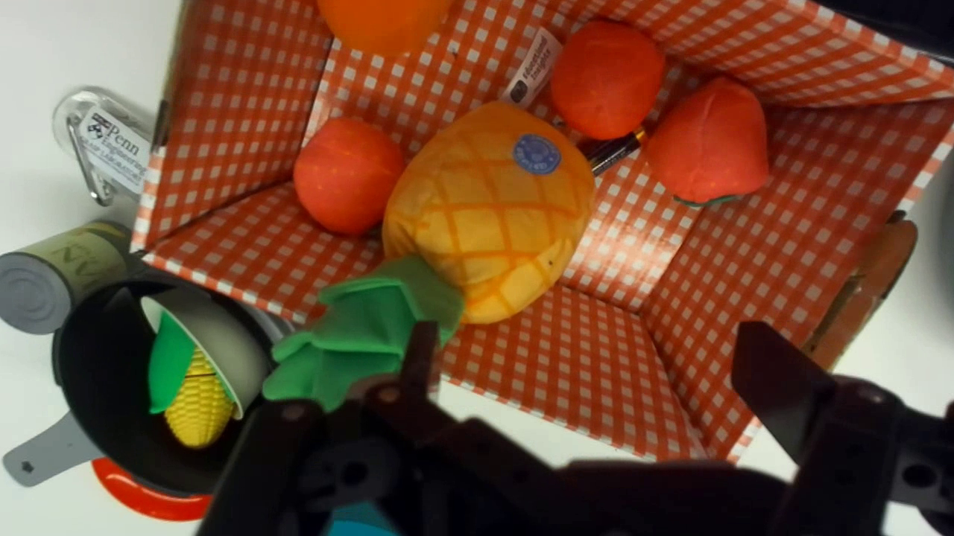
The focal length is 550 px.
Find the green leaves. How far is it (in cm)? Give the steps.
Position in the image: (357, 335)
Opposite edges: (262, 388), (445, 281)
Size in the image = √((445 - 262)² + (388 - 281)²) = 212 px
True size ≈ 7.5 cm
Depth = focal length × true size / size in the image = 550 × 7.5 / 212 = 19.5 cm
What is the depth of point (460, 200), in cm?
21.1
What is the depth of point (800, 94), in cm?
23.6
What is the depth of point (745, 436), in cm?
22.0
